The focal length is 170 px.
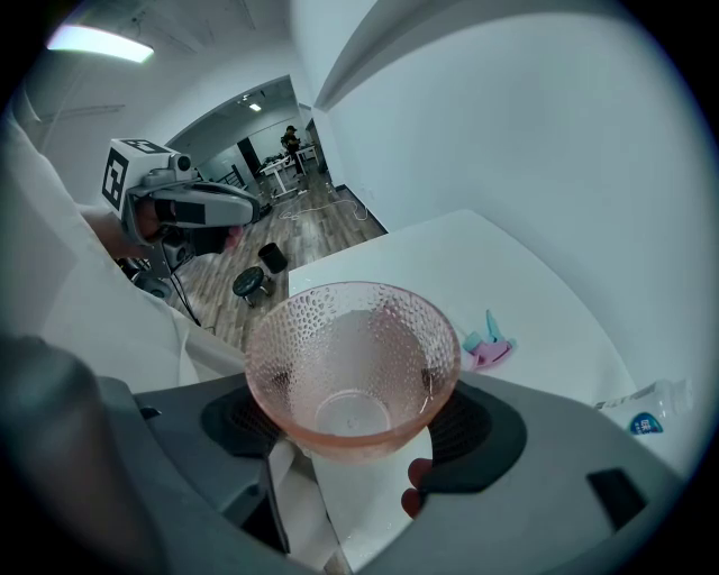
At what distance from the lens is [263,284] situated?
1708 mm

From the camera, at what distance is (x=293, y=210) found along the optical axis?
284.1 cm

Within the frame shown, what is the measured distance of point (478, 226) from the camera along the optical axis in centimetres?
41.2

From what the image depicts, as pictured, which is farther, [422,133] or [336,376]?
[422,133]

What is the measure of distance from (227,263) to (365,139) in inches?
98.91

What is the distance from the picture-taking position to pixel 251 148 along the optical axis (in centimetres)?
352.8

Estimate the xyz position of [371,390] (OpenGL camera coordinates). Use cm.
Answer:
(1.0, -6.5, -9.6)

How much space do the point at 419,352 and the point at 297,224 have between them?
2.714 metres

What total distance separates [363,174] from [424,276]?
1.803 m

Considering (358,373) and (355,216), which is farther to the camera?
(355,216)

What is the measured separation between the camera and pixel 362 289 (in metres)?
0.092

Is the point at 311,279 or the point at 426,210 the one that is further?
the point at 426,210

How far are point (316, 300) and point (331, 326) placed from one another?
1.7 cm

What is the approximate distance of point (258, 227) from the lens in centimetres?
280.6

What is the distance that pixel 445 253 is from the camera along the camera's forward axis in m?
0.377

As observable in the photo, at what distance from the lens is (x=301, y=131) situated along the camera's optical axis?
377.1 cm

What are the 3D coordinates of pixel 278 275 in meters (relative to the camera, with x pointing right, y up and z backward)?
(-0.836, 0.111, -1.752)
